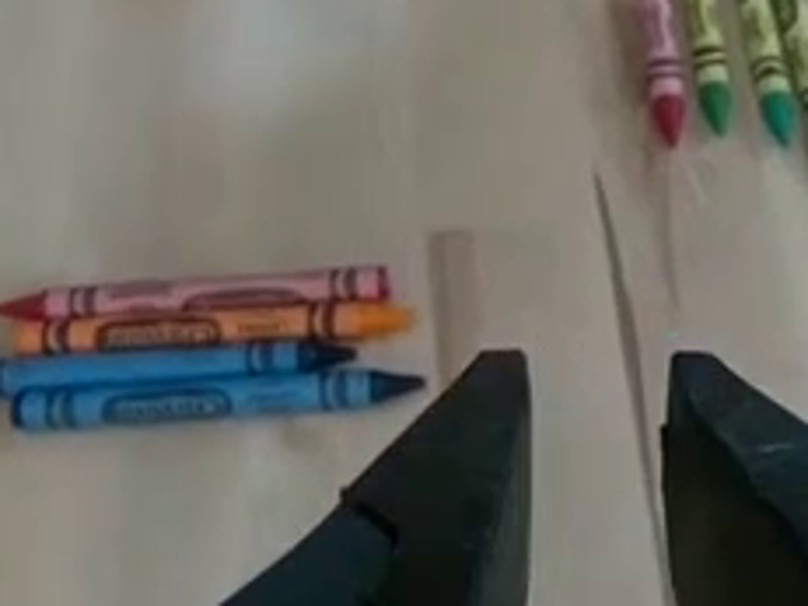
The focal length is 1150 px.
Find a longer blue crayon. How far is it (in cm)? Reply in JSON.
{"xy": [334, 390], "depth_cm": 25.8}
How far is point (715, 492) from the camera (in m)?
0.09
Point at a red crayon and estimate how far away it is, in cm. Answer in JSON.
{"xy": [134, 299], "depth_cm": 26.7}
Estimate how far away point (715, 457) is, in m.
0.09
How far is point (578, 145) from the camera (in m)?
0.29
